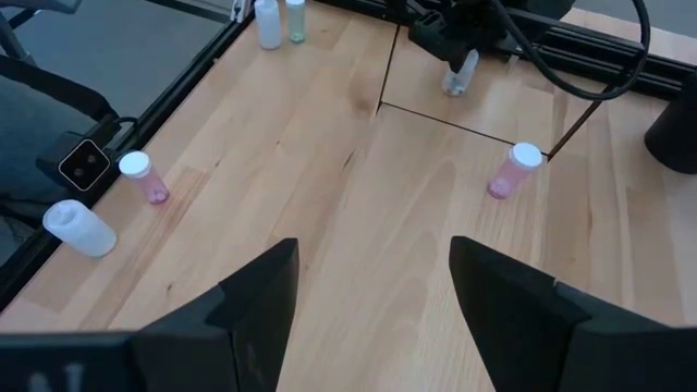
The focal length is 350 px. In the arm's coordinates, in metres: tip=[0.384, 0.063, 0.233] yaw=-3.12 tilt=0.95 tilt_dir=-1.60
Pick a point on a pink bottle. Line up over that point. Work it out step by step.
Pink bottle: pixel (510, 172)
Going straight down, the gripper lands at: (346, 357)
Gap right in the image ≈ 0.148 m
Gap up in the image ≈ 0.151 m
Image right, in the arm's axes = (cos(yaw), sin(yaw)) = (cos(-3.12), sin(-3.12)) = (-1.000, -0.022)
Image up, in the arm's axes = (-sin(yaw), cos(yaw)) = (0.022, -1.000)
Move = gap right * image right + gap up * image up = 0.148 * (-1.000, -0.022) + 0.151 * (0.022, -1.000) = (-0.145, -0.154) m
Goal = tip + move = (0.384, 0.063) + (-0.145, -0.154) = (0.239, -0.091) m
Distance to move = sqrt((-0.145)^2 + (-0.154)^2) = 0.212 m
Lined up before the move (within 0.02 m)? 0.212 >= 0.02, so no
